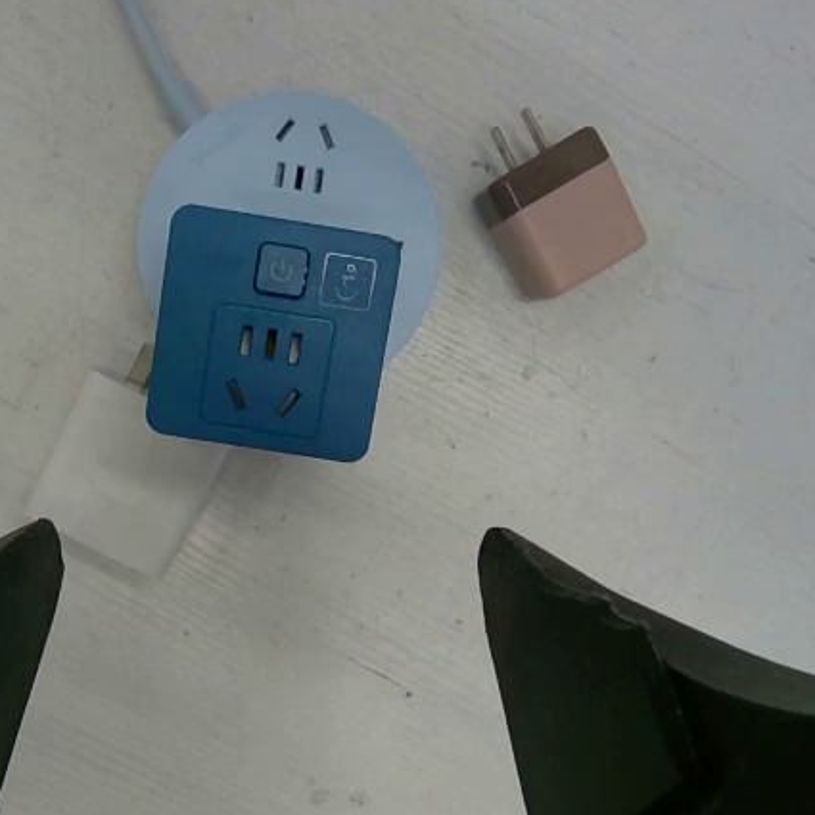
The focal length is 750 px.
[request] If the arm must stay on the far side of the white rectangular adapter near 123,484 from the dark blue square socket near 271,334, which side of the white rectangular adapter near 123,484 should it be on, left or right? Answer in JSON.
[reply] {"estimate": "left"}
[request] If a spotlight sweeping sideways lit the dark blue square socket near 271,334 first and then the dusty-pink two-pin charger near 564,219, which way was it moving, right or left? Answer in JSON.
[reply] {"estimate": "right"}
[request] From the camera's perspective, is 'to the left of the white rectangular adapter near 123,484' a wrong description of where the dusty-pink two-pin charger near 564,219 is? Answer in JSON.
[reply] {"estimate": "yes"}
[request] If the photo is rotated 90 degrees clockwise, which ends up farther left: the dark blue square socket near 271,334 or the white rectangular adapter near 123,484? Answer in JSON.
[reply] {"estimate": "the white rectangular adapter"}
